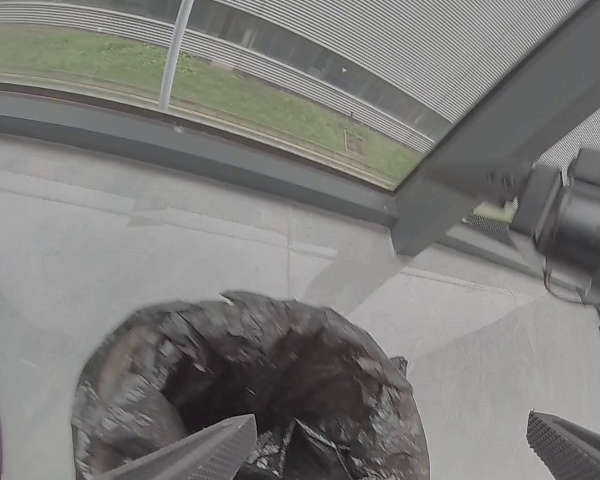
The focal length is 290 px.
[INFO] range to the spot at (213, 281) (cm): 46.6
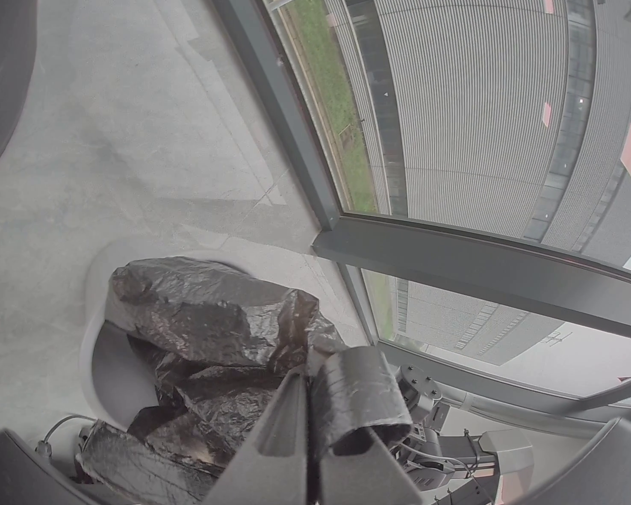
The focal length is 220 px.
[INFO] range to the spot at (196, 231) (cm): 40.8
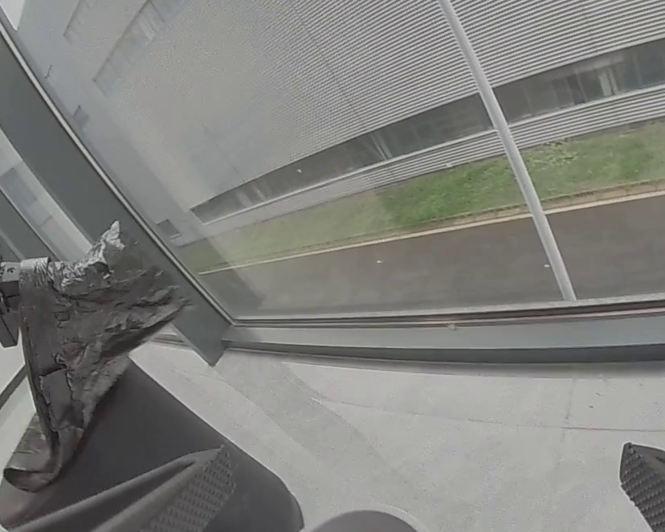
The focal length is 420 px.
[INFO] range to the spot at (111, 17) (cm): 76.1
